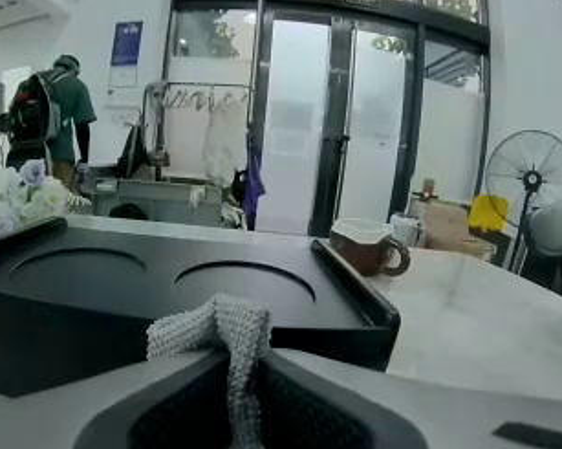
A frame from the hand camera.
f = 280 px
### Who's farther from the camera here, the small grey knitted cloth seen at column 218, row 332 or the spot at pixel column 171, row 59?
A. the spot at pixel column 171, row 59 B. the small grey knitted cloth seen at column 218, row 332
A

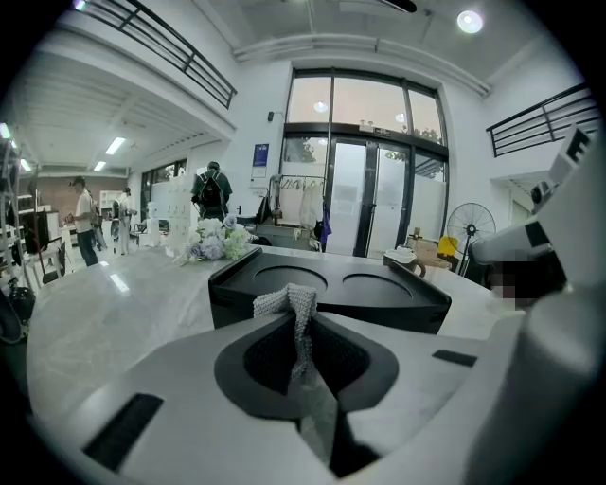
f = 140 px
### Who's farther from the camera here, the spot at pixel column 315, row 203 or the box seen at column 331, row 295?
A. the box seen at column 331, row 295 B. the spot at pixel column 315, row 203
B

